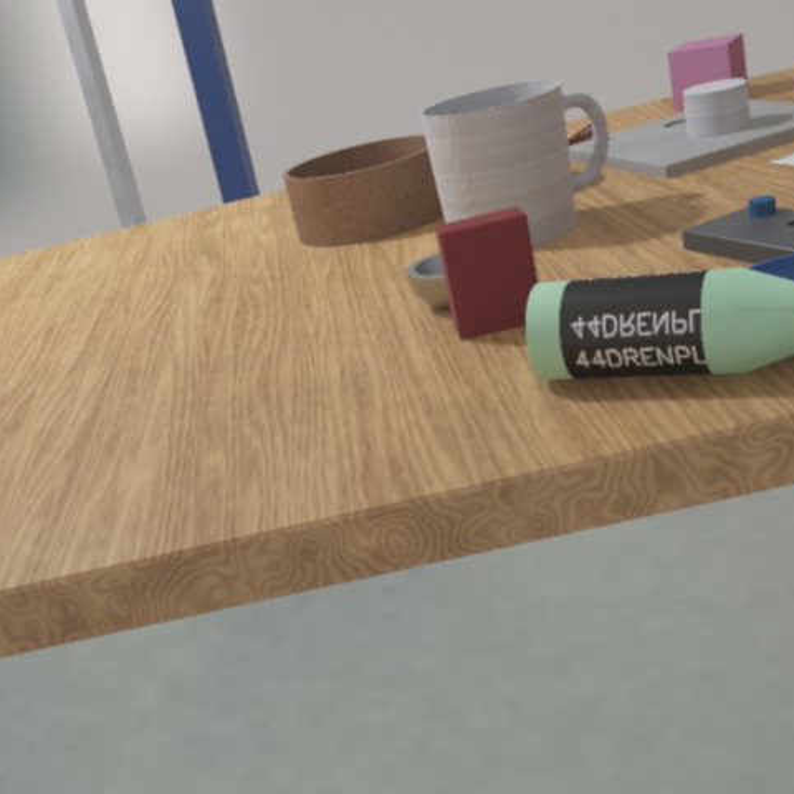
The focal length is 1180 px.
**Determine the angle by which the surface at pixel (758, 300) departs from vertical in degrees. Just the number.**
42

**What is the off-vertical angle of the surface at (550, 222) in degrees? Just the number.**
3

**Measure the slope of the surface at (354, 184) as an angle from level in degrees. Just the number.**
89

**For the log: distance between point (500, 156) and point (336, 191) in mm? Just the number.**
161

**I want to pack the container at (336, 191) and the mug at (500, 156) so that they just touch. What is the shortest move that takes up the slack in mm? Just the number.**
52

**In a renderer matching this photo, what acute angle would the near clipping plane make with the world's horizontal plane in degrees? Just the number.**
69

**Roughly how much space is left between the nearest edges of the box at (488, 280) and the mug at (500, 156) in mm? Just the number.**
128

